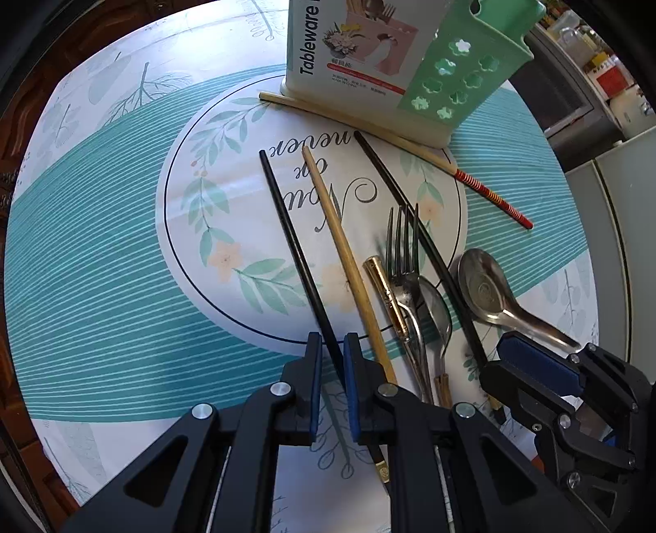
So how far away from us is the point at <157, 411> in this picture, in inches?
4.5in, roughly.
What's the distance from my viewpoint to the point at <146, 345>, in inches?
The camera is 4.7in from the point at <146, 345>.
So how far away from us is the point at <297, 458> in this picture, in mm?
Maybe 124mm.
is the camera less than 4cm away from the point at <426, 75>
no
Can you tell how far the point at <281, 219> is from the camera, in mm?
Around 138mm.
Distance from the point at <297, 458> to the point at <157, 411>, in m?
~0.093m
